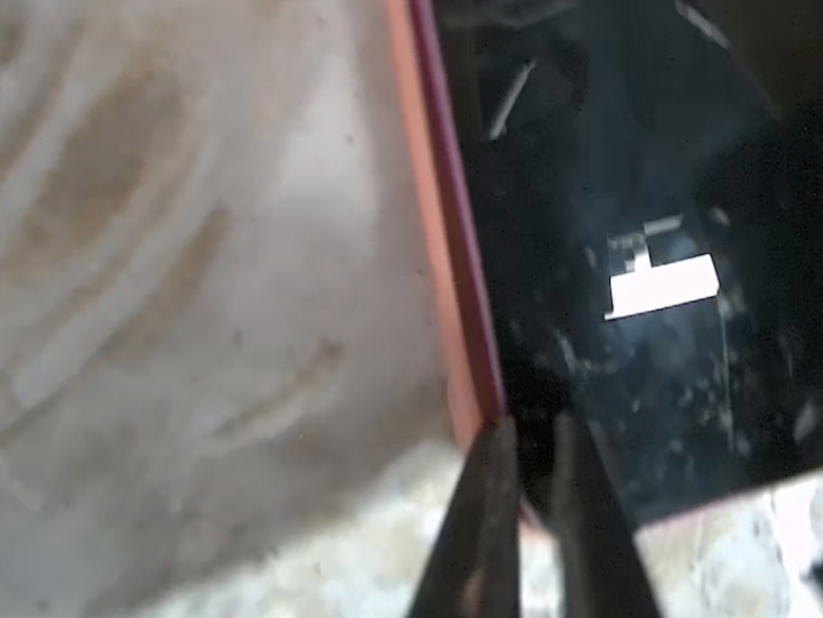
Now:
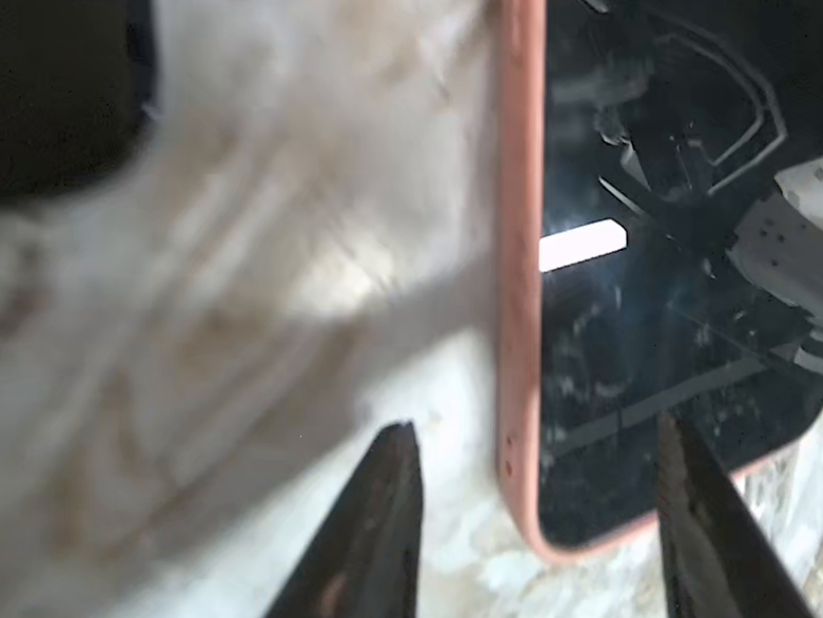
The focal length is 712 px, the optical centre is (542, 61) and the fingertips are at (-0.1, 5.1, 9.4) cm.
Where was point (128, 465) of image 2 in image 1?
out of view
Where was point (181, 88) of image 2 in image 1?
out of view
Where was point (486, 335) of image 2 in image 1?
[384, 260]
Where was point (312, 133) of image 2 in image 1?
[115, 24]
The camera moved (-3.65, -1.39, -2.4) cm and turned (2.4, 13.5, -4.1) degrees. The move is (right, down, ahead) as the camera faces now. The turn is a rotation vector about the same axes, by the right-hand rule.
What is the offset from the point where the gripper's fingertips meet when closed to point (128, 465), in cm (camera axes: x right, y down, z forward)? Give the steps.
Match in image 1: out of view, so can't triangulate
Depth ≈ 8.7 cm
Right of the camera ≈ -5.0 cm
Down from the camera ≈ 4.6 cm
Offset = (right, down, depth) − fingertips = (-5.0, 4.6, 8.7) − (-0.1, 5.1, 9.4) = (-4.9, -0.5, -0.7) cm
Between the fingers? maybe
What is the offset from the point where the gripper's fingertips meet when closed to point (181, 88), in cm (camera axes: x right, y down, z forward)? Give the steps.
Match in image 1: out of view, so can't triangulate
Depth ≈ 8.3 cm
Right of the camera = (x − centre x) × depth / focal length = (181 − 542) × 8.3 / 712 = -4.2 cm
Down from the camera = (y − centre y) × depth / focal length = (88 − 61) × 8.3 / 712 = 0.3 cm
Offset = (right, down, depth) − fingertips = (-4.2, 0.3, 8.3) − (-0.1, 5.1, 9.4) = (-4.1, -4.8, -1.1) cm
Between the fingers? no
